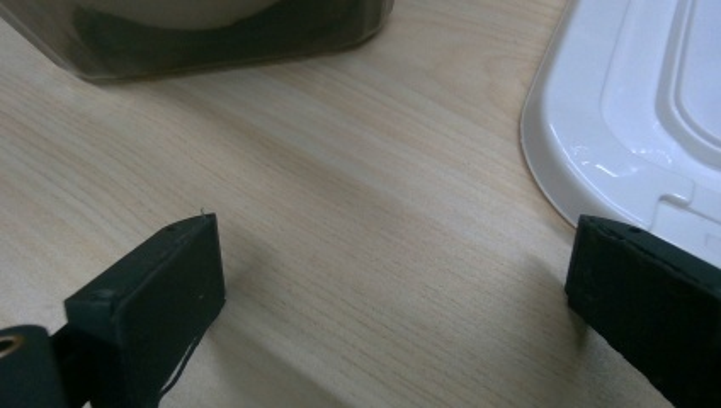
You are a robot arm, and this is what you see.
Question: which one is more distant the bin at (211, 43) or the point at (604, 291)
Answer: The bin at (211, 43)

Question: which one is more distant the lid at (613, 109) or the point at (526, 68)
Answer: The point at (526, 68)

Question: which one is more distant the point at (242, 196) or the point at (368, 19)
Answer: The point at (368, 19)

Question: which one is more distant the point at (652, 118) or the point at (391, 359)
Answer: The point at (652, 118)

